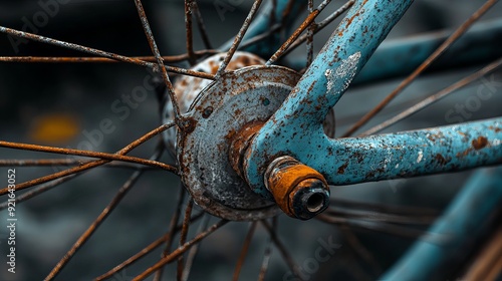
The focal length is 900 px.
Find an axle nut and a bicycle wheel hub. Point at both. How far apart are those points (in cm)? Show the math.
Axle nut: at (296, 188), depth ≈ 31.6 cm
Bicycle wheel hub: at (221, 130), depth ≈ 34.5 cm
Difference across the image ≈ 3.4 cm
Depth difference = 34.5 - 31.6 = 2.9 cm
Straight-line distance = √(difference across the image² + depth difference²) = √(3.4² + 2.9²) = 4.5 cm
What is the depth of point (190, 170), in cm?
34.5
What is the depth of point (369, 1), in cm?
33.4
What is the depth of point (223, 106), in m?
0.343
